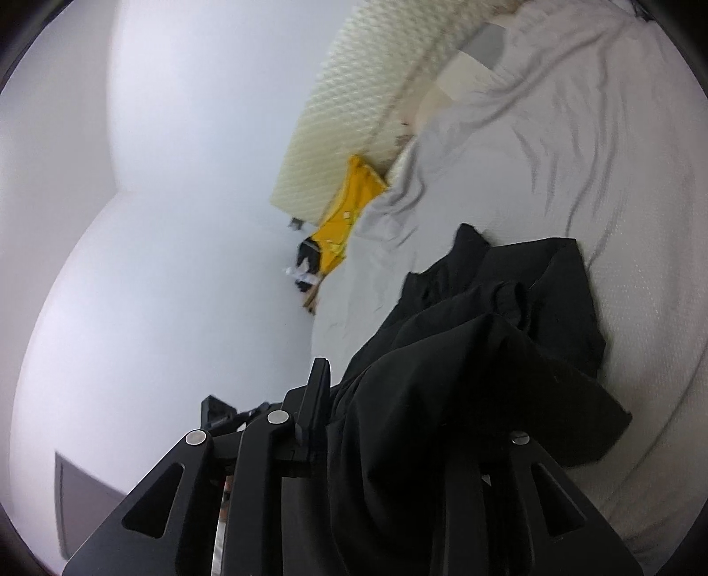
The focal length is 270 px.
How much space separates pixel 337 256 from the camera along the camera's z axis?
1.33m

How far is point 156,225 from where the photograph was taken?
1.61 m

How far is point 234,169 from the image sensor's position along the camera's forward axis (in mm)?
1440

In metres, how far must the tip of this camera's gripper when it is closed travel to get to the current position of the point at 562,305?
0.25

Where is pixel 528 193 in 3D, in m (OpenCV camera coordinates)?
(0.296, -0.171, 0.360)

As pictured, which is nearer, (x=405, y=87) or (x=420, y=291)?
(x=420, y=291)

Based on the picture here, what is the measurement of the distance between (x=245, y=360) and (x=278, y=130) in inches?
52.75

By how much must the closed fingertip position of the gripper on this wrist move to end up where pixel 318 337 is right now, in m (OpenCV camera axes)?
(-0.154, 0.156, 1.109)

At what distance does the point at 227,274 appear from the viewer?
173.6 cm

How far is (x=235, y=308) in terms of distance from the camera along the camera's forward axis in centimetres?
166.6

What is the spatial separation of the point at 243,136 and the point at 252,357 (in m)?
1.31

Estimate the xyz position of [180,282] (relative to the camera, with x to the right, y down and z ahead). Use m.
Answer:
(-1.142, -0.091, 1.552)

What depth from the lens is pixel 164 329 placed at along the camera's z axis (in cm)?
138.3

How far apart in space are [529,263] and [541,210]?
12.1 centimetres

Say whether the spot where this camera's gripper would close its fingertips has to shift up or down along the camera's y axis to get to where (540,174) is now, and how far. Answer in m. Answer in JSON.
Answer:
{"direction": "up", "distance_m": 0.236}

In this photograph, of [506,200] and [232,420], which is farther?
[232,420]

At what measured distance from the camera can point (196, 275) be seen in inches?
64.02

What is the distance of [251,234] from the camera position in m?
1.93

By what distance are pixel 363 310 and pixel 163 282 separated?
1452mm

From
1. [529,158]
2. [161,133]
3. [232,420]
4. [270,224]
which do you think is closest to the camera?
[529,158]

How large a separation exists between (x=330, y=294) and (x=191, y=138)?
1292mm

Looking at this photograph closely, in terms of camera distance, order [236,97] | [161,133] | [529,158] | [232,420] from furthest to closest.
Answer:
[161,133], [236,97], [232,420], [529,158]

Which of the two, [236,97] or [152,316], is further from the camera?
[152,316]

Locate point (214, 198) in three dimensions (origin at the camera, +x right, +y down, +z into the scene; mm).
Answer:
(-968, -683, 1655)

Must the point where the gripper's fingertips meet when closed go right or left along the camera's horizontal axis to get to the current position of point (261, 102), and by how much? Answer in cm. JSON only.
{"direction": "left", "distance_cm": 45.4}

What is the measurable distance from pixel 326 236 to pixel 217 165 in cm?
86.0

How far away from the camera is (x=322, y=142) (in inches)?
46.04
